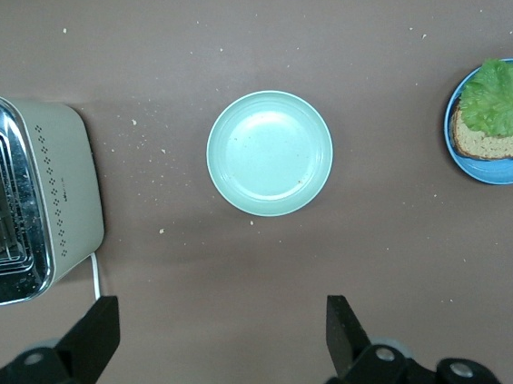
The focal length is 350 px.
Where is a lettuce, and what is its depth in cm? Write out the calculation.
Pixel: (496, 98)
Endpoints: (496, 60), (496, 135)
Apparent span = 135 - 60 = 75 px
True span ≈ 11.6 cm
Distance from the camera = focal length * true span / apparent span = 350 * 11.6 / 75 = 54.1 cm
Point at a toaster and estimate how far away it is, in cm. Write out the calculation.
Pixel: (26, 172)
Endpoints: (28, 100), (28, 300)
Apparent span = 300 - 100 = 200 px
True span ≈ 24.3 cm
Distance from the camera = focal length * true span / apparent span = 350 * 24.3 / 200 = 42.5 cm
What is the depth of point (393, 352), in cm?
10.4
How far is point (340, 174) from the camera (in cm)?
58.6
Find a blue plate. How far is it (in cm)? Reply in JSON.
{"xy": [507, 171], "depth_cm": 57.5}
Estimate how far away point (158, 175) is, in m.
0.581
